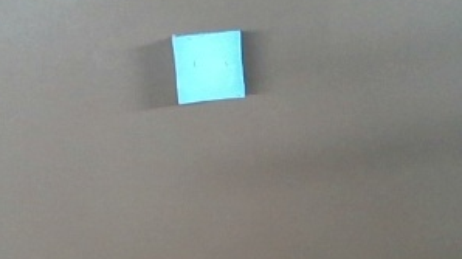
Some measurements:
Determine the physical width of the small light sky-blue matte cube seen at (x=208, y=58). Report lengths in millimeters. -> 59 millimeters
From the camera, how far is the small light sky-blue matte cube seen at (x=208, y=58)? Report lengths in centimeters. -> 53 centimeters
